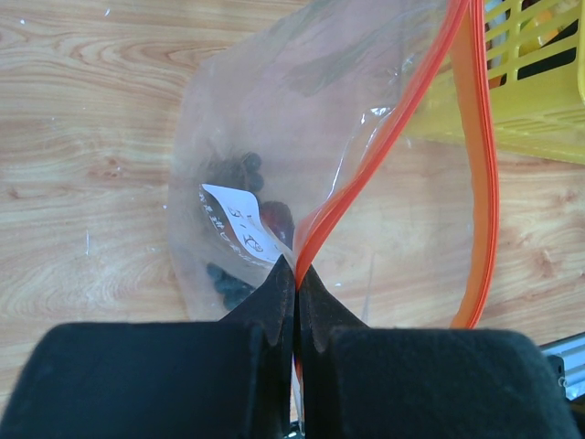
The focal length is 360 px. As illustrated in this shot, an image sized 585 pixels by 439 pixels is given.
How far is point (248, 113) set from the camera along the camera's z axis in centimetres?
34.4

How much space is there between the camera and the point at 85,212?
305 mm

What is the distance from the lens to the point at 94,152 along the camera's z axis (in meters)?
0.306

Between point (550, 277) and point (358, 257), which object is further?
point (550, 277)

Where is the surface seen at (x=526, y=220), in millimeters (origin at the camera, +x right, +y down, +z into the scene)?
(313, -3, 484)

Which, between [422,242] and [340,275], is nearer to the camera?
[340,275]

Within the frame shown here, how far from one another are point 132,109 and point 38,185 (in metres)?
0.100

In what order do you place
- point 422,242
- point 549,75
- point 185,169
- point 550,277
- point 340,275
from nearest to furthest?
point 549,75 < point 185,169 < point 340,275 < point 422,242 < point 550,277

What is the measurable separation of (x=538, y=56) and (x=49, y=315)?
0.432 m

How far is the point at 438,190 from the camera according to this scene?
43.1 cm

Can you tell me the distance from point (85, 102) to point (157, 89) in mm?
61

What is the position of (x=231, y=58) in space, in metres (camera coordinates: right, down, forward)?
(-0.064, -0.157, 0.341)

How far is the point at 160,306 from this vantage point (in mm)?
328

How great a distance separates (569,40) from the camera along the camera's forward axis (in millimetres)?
224

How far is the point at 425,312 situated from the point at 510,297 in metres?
0.142

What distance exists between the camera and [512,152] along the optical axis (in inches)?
17.92

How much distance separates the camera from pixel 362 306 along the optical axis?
1.311ft
